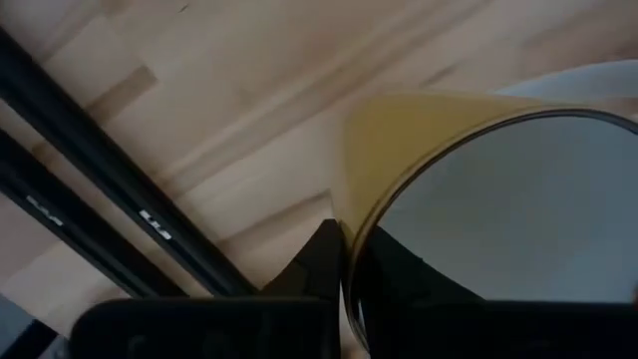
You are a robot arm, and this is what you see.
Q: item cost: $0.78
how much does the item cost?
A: $0.78
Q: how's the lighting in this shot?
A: it's pretty dim, with the bottom of the picture especially dark.
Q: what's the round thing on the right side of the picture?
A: a yellow cup with a white inside
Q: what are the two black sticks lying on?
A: a wooden surface
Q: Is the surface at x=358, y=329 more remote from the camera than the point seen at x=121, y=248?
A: No
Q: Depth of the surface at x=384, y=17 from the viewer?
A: ~18.7 cm
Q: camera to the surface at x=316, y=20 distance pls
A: ~18.7 cm
